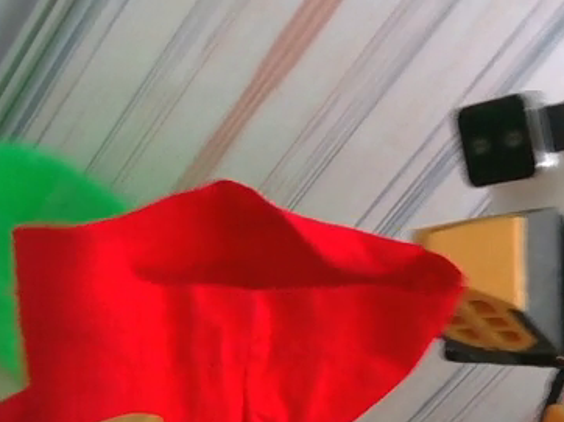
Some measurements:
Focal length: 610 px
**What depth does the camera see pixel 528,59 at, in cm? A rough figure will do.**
About 65 centimetres

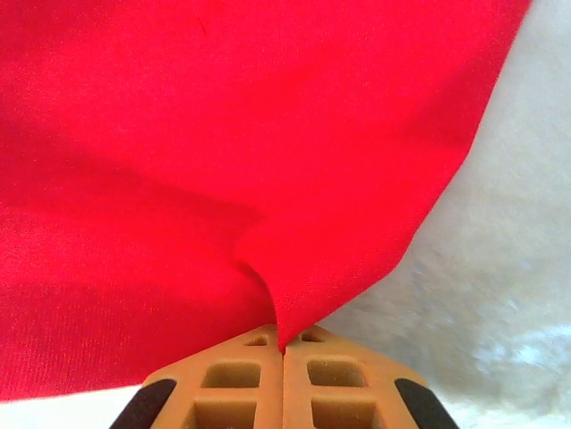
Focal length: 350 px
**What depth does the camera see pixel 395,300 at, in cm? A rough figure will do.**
About 9 centimetres

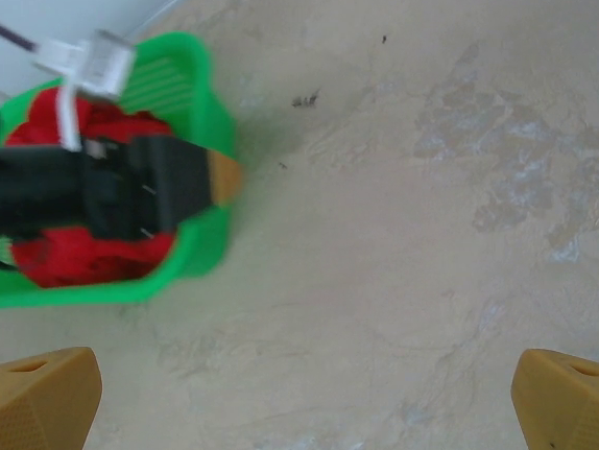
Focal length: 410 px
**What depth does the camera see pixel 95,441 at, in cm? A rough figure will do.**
About 44 centimetres

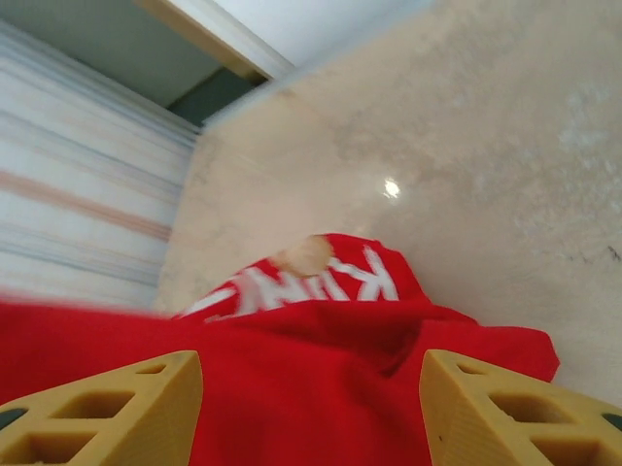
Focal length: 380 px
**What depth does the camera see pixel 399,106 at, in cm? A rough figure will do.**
About 45 centimetres

